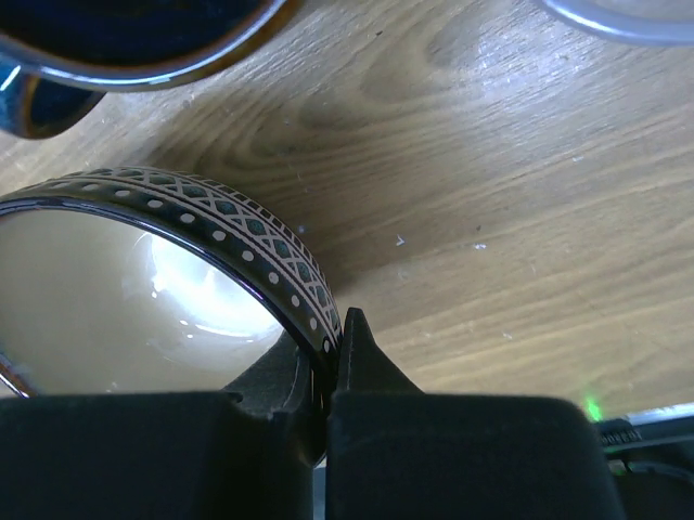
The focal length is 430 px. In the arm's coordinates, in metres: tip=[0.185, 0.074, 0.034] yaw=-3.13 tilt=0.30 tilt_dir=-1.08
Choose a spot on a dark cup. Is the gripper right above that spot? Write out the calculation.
Dark cup: pixel (68, 51)
Going straight down, the gripper lands at: (343, 276)
Offset right in the image ~ -0.019 m
Offset up in the image ~ 0.093 m
Image right, in the arm's axes = (cos(yaw), sin(yaw)) = (cos(-3.13), sin(-3.13)) = (-1.000, -0.012)
Image up, in the arm's axes = (-sin(yaw), cos(yaw)) = (0.012, -1.000)
Move = offset right * image right + offset up * image up = -0.019 * (-1.000, -0.012) + 0.093 * (0.012, -1.000) = (0.020, -0.093) m
New position = tip + move = (0.185, 0.074) + (0.020, -0.093) = (0.205, -0.019) m
Distance to move = sqrt(0.020**2 + (-0.093)**2) = 0.095 m
Lined up (within 0.02 m)? 0.095 >= 0.02, so no
